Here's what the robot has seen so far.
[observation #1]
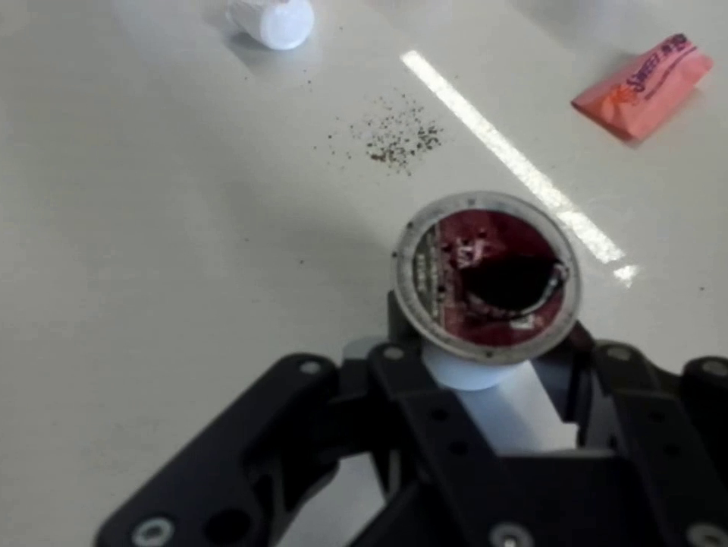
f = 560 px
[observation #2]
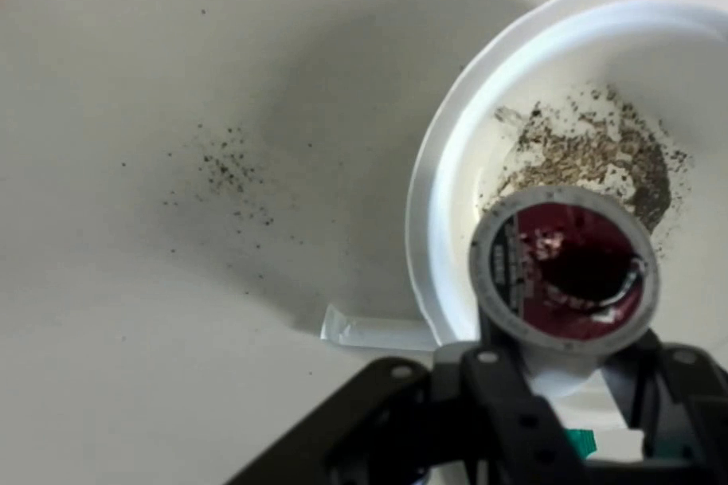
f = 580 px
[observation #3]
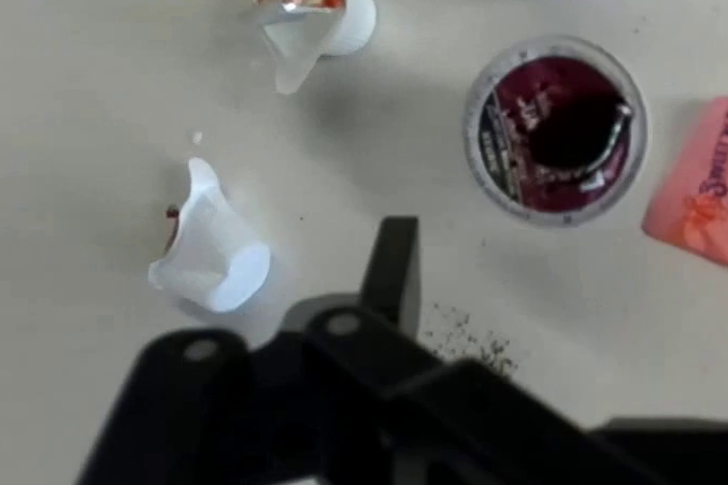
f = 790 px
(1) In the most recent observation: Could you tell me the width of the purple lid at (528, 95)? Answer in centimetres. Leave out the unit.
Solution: 4.8
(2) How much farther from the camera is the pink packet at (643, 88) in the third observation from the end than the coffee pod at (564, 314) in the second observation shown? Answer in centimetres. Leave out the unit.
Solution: 8.2
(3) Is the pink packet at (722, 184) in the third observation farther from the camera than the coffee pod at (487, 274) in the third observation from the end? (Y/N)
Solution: Y.
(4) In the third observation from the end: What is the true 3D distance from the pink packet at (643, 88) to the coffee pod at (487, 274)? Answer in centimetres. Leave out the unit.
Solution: 13.2
